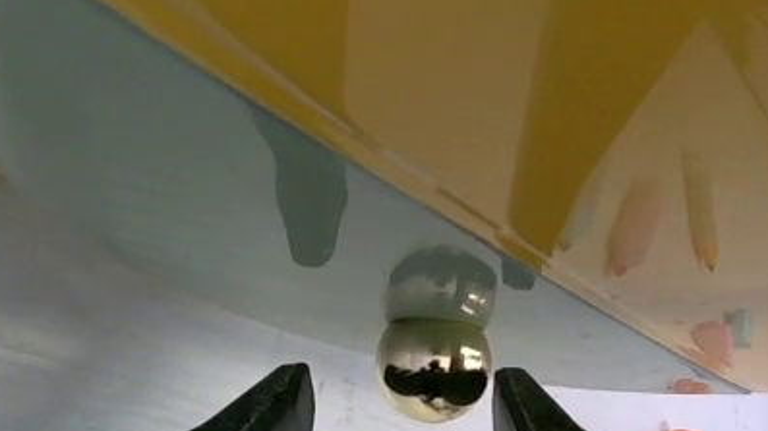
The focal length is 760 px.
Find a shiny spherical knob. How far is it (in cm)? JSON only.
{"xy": [434, 362], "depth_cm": 13.8}
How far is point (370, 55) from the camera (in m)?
0.06
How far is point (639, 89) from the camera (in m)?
0.06
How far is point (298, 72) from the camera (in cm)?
6.2
